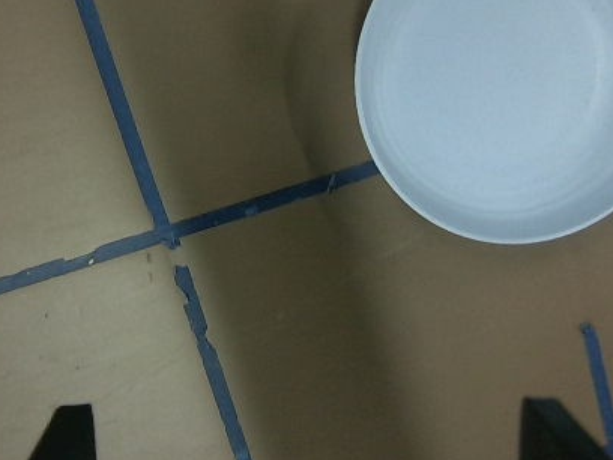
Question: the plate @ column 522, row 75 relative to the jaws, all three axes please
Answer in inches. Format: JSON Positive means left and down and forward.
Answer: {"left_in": -6.2, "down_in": -3.4, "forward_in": 10.9}

